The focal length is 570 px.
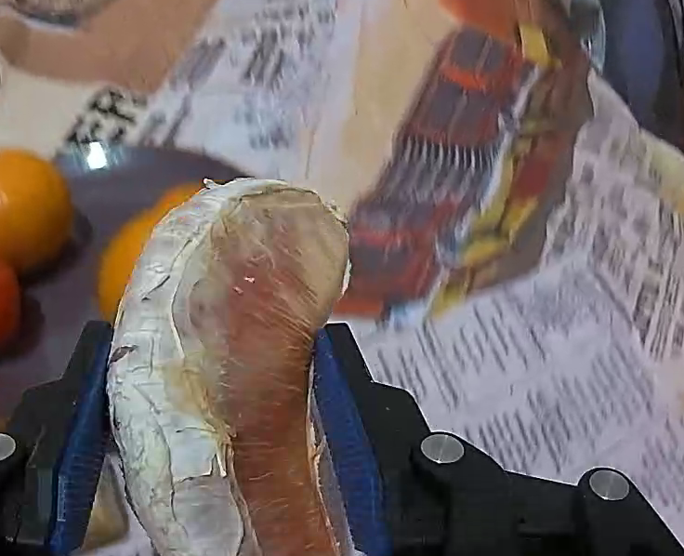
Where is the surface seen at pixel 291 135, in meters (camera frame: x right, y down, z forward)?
(-0.029, -0.084, 0.331)

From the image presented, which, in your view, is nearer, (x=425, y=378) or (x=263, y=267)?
(x=263, y=267)

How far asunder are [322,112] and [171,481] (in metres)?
0.285

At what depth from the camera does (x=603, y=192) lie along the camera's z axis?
301mm

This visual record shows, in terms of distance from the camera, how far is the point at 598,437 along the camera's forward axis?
218 millimetres

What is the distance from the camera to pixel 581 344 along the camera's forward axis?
0.243m

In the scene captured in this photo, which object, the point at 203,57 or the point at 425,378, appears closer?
the point at 425,378

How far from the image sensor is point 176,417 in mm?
93

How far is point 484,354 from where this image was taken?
9.48 inches

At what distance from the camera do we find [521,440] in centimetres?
21.8

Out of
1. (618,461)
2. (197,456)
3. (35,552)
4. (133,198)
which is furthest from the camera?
(133,198)

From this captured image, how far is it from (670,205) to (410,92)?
17.9cm

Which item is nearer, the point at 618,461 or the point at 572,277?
the point at 618,461

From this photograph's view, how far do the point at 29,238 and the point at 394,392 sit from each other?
0.210m

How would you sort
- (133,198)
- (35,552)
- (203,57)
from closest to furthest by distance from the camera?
(35,552), (133,198), (203,57)

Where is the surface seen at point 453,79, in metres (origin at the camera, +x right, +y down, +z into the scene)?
(0.076, -0.125, 0.355)

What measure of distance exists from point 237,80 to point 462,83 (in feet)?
0.497

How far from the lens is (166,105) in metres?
0.364

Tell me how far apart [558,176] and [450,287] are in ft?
0.359

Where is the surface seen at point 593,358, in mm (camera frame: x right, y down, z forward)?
(113, 38, 238)

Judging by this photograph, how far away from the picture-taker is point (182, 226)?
11.3 cm

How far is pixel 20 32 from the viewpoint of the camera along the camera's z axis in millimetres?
389
